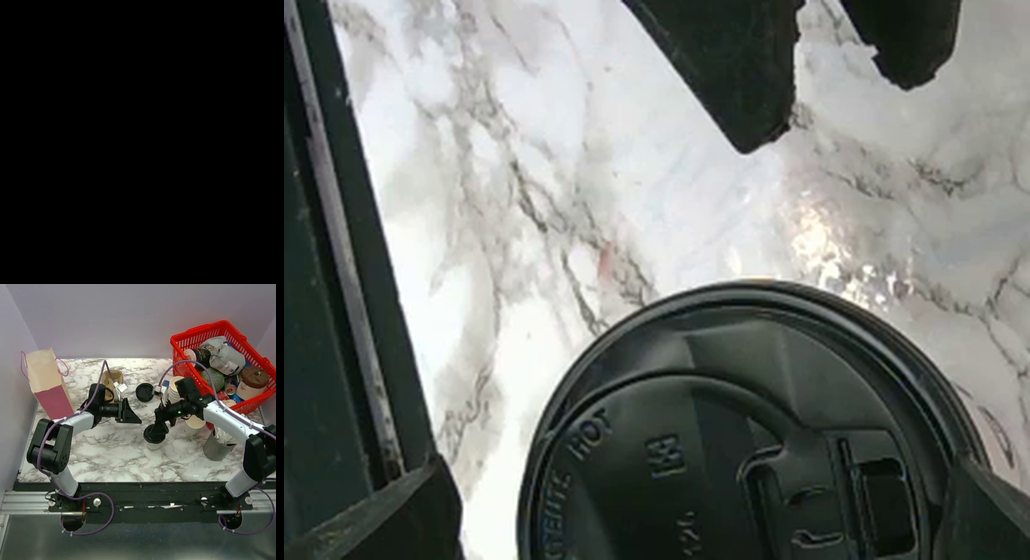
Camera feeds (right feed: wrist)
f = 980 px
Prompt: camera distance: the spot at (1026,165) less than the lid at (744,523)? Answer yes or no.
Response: No.

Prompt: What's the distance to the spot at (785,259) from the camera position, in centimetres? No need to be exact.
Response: About 30 cm from the camera.

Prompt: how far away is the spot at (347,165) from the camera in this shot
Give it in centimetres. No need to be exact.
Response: It's about 41 cm away.

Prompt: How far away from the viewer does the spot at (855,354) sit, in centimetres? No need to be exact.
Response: Maybe 16 cm.

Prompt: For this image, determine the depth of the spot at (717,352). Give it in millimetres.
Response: Approximately 169 mm.

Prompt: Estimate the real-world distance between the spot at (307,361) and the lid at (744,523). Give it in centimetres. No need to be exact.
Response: Around 29 cm, point to point.

